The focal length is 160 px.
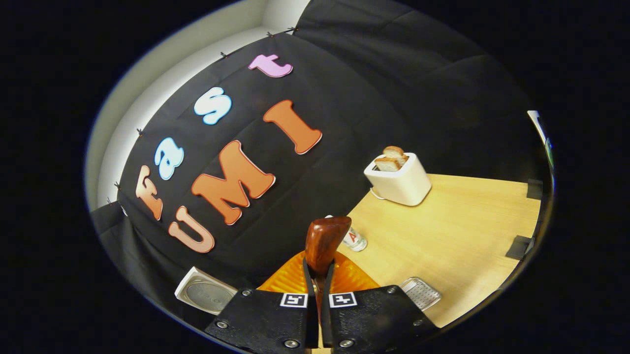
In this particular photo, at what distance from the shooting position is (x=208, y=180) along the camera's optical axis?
24.71 inches

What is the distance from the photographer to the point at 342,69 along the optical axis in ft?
2.26

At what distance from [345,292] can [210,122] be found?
0.85 meters

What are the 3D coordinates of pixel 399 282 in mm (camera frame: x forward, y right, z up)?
(273, 207, -295)

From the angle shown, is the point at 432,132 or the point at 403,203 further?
the point at 432,132

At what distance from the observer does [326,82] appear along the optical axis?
68.9cm

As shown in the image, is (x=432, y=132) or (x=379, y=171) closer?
(x=379, y=171)

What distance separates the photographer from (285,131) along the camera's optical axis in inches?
27.11

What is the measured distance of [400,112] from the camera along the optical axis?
70.6 cm

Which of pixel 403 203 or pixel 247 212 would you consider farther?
pixel 247 212

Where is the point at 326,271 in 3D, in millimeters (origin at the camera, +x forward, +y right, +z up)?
(115, 8, -90)

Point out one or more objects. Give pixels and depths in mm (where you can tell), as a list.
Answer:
- cooker lid [206,295]
- metal mesh tray [419,292]
- white toaster [398,179]: 395 mm
- small bottle [354,240]: 456 mm
- wooden table [467,231]
- brown wooden spoon [325,240]: 107 mm

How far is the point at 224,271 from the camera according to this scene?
29.48 inches

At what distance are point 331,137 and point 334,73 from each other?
44.7 centimetres

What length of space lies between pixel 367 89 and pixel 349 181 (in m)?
0.61

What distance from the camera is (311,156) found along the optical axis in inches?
28.80

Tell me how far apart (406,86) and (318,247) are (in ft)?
2.77

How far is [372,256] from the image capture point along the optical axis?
42.6 centimetres
